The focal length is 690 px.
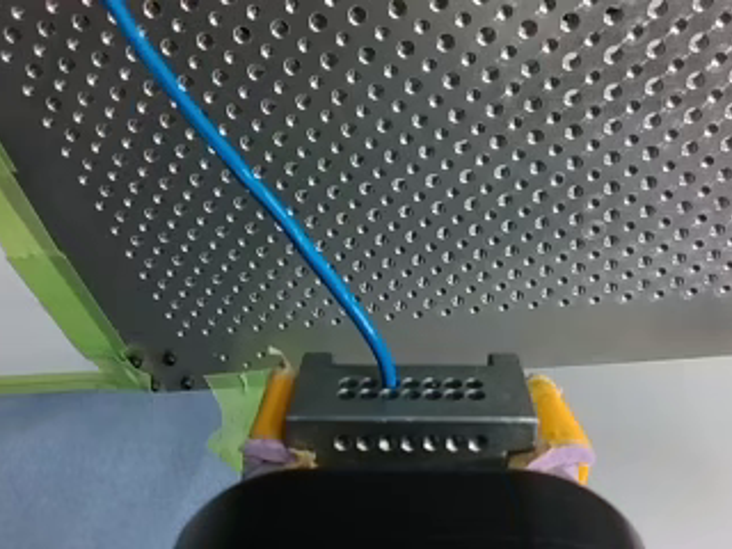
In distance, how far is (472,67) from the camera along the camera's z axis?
35.1 centimetres

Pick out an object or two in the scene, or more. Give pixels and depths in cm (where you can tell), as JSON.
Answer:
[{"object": "perforated table", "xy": [657, 172], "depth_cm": 37.9}, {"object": "connector", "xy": [408, 396]}]

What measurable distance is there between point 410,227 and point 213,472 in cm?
43.7

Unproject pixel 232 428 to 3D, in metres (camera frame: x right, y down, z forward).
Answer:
(-0.111, 0.128, 0.576)

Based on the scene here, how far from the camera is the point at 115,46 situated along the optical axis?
1.212 feet

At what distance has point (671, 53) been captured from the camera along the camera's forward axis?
334 mm

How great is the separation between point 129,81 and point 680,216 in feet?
1.048

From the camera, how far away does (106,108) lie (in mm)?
396

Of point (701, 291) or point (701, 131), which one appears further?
point (701, 291)

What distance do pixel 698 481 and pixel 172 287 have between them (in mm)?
604

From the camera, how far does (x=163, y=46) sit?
0.366m

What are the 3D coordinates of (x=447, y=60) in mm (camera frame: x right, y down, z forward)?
(41, -108, 350)

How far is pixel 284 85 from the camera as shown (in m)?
0.376

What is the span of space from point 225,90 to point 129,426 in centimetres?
45.6

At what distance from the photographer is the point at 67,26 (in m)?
0.365

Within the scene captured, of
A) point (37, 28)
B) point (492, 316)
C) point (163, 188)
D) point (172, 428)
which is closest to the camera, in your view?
point (37, 28)

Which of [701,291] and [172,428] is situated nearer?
[701,291]

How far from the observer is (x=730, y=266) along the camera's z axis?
1.377 ft
